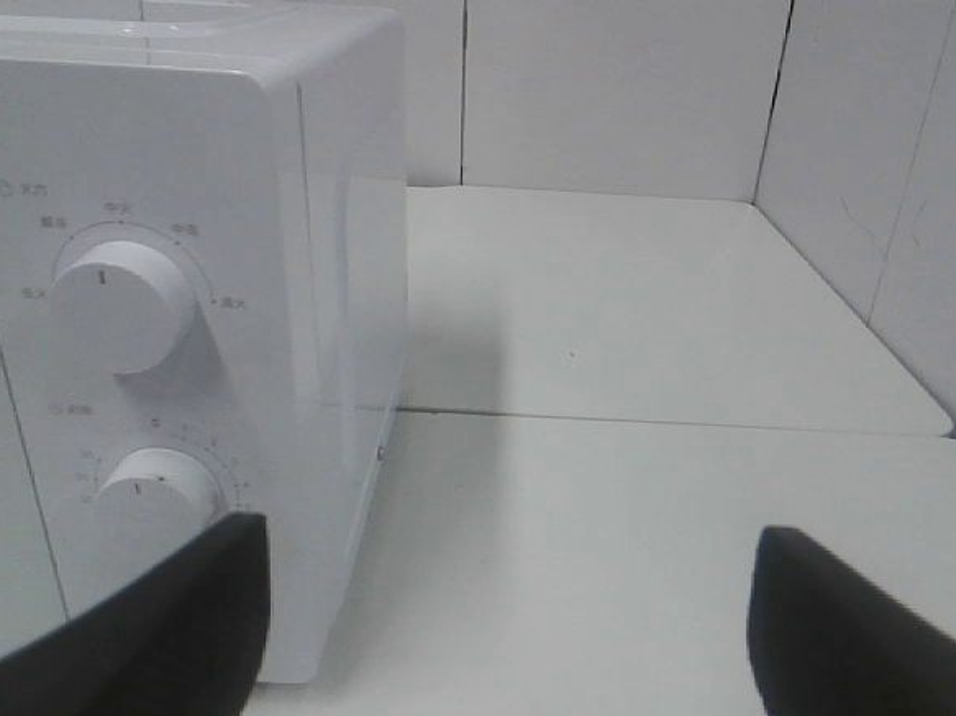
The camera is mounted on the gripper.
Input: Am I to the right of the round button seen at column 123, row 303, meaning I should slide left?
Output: Yes.
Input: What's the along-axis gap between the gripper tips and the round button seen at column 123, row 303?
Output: Approximately 5.2 inches.
